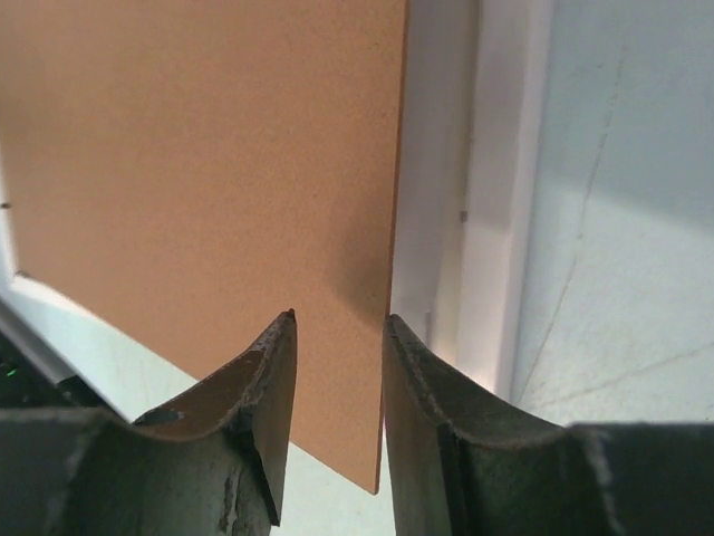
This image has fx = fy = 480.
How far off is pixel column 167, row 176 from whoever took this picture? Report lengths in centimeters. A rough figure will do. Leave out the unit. 25
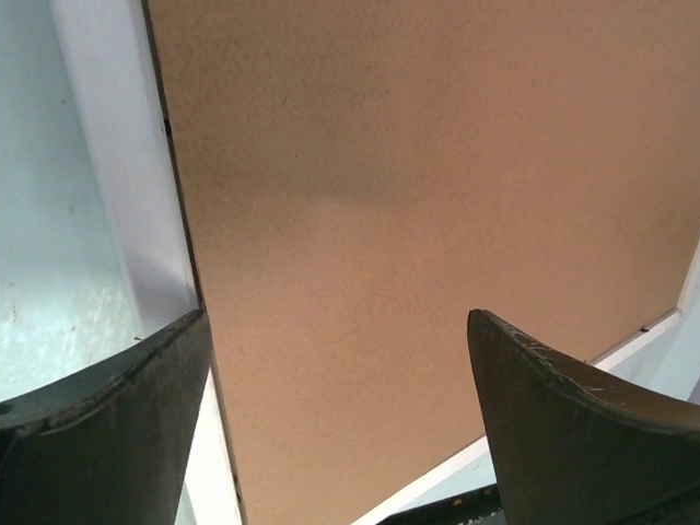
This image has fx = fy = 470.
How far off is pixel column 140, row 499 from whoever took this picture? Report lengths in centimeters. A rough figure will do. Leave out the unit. 9
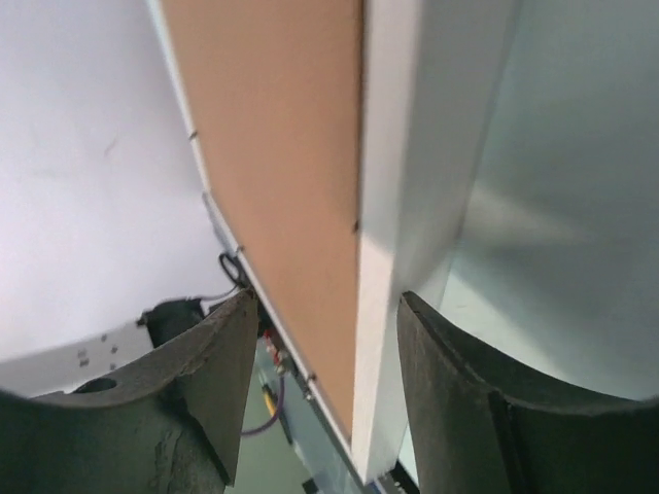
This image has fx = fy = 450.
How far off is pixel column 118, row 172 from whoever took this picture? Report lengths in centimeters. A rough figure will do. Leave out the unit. 71
